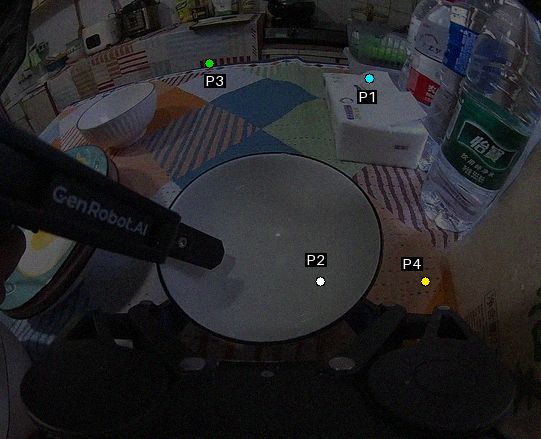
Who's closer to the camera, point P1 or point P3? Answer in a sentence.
Weighing point P1 against point P3 for camera distance, the nearer is point P1.
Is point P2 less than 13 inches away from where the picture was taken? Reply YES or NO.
YES
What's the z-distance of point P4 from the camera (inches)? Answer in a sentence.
The scene depth at point P4 is 6.3 inches.
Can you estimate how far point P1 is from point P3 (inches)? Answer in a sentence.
The Euclidean distance from point P3 to point P1 measures 40.9 inches.
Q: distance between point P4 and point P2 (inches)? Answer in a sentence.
distance from point P4 to point P2 is roughly 3.8 inches
